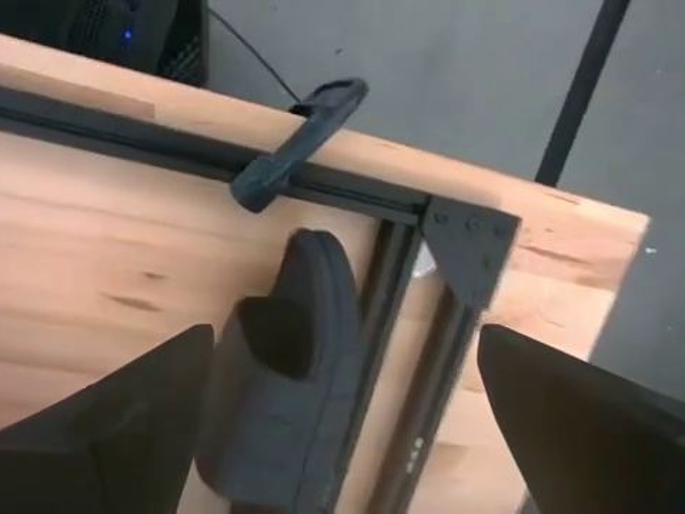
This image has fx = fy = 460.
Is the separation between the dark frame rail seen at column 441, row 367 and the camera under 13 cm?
Nope
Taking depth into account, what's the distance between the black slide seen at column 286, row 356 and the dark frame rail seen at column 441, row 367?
Around 12.6 cm
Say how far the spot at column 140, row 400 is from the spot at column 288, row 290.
Around 17.2 cm
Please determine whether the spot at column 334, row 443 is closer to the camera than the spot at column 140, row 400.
Nope
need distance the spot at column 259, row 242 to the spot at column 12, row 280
Around 13.4 cm
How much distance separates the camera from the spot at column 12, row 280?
Around 23.5 cm
